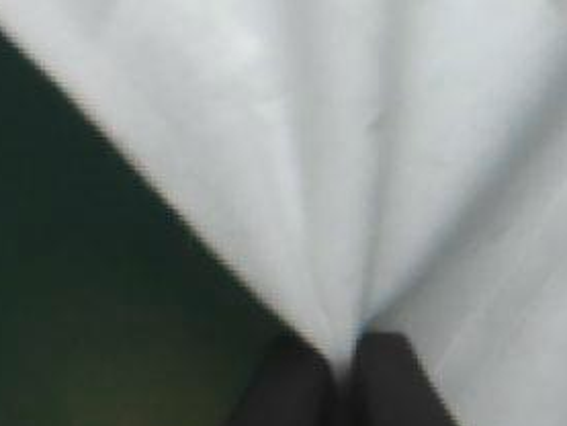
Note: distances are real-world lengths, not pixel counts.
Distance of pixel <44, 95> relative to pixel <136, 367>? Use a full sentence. From pixel <136, 367> to pixel <44, 95> it is 69mm.
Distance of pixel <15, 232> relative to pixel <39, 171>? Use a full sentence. From pixel <39, 171> to pixel <15, 232> it is 17mm.
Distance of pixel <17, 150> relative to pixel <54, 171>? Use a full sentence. From pixel <54, 171> to pixel <17, 150> it is 10mm.
